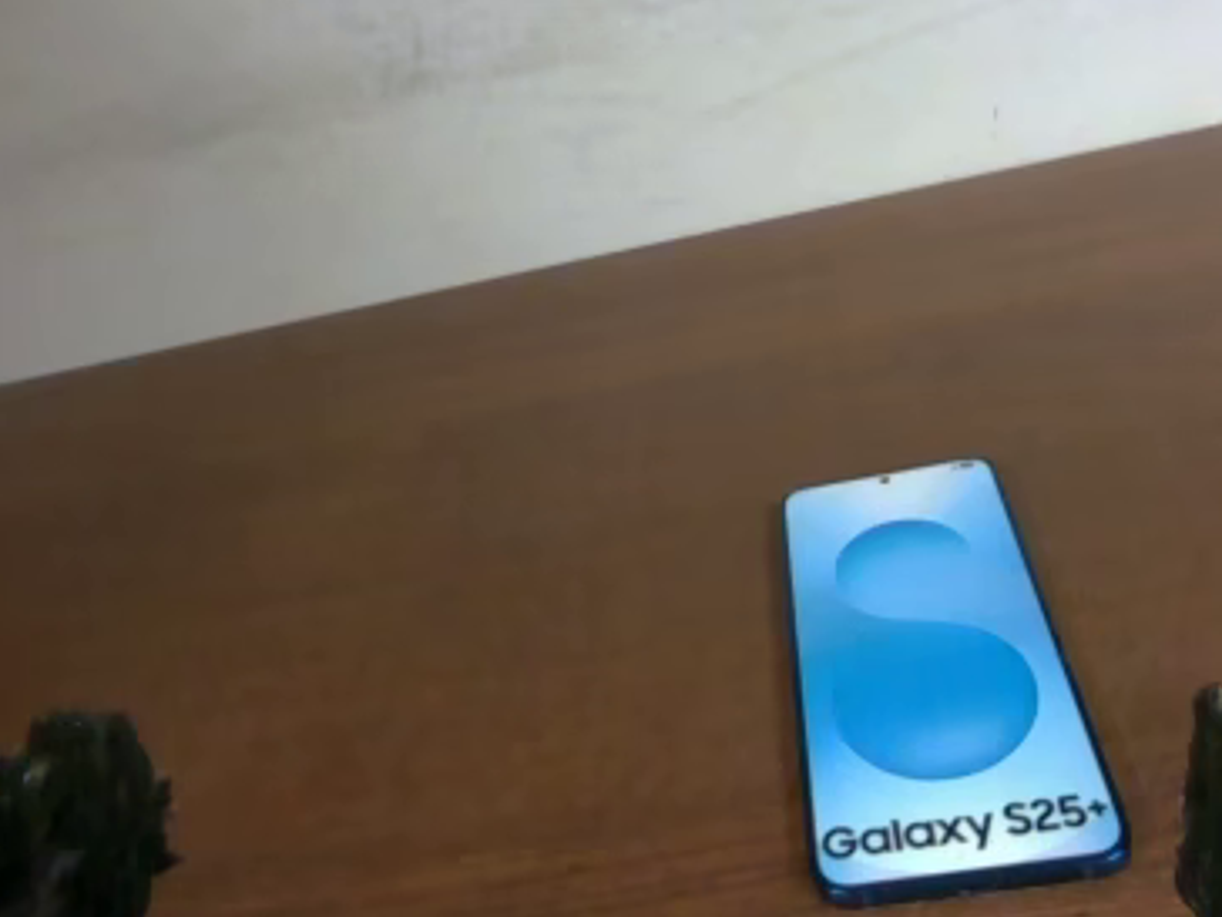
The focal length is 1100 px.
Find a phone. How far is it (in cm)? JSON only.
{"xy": [961, 794], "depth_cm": 27.6}
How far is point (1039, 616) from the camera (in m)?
0.321
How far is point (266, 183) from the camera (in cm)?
61.4
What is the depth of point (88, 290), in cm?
64.9
